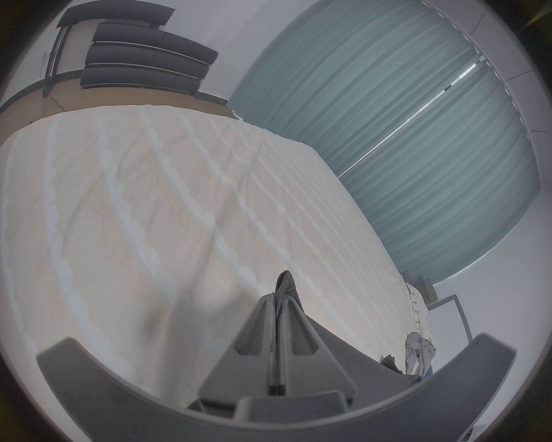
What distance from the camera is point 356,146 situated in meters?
1.180

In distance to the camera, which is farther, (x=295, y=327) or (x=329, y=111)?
(x=329, y=111)

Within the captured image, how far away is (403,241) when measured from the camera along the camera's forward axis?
1.250 metres

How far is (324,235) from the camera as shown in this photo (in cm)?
36.1

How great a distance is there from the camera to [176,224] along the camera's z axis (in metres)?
0.142

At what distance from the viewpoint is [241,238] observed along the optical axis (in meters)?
0.193

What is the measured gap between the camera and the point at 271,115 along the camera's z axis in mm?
1453

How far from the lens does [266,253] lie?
0.207m

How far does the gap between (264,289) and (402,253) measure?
179.9 centimetres

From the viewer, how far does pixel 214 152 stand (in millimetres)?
250

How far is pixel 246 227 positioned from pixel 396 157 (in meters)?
1.502

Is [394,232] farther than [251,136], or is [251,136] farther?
[394,232]

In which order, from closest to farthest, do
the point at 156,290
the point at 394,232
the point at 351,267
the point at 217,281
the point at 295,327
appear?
the point at 295,327
the point at 156,290
the point at 217,281
the point at 351,267
the point at 394,232

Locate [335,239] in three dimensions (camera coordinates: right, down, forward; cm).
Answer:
(16.4, 5.0, 39.2)

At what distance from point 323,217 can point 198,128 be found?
1.240ft

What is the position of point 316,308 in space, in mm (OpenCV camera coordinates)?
(66, 139, 212)

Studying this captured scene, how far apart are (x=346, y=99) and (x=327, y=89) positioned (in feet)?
0.694

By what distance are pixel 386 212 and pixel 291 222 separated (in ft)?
4.678

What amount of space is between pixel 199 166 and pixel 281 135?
154.7cm

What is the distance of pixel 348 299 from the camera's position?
0.930 feet

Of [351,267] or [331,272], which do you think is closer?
[331,272]

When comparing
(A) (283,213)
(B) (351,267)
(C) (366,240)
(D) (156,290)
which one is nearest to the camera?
(D) (156,290)

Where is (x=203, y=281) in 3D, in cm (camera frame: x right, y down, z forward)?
(-7.0, 5.9, 13.2)
